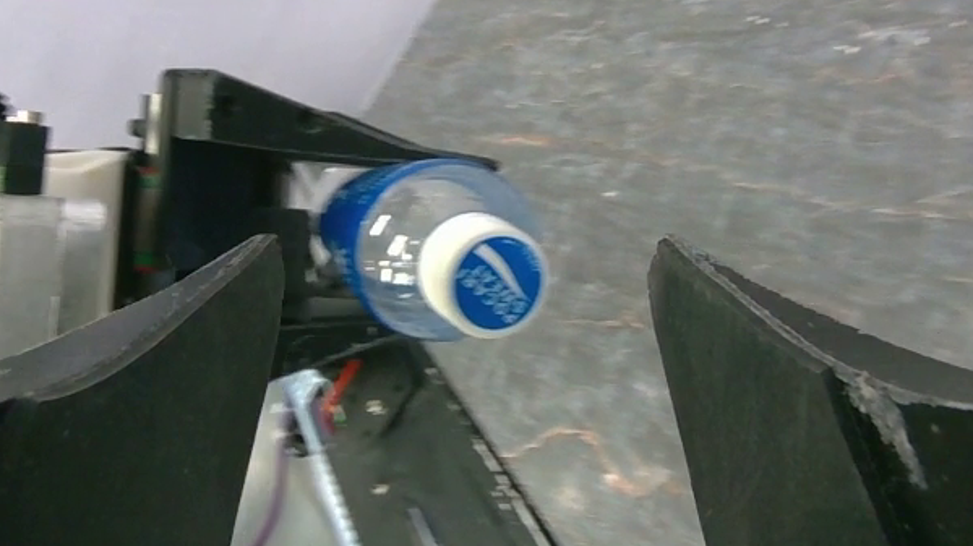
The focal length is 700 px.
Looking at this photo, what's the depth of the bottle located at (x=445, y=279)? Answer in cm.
17.5 centimeters.
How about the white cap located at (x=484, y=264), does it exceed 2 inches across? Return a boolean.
False
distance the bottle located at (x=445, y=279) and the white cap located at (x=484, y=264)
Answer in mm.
10 millimeters.
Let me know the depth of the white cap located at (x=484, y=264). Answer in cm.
17.6 centimeters.
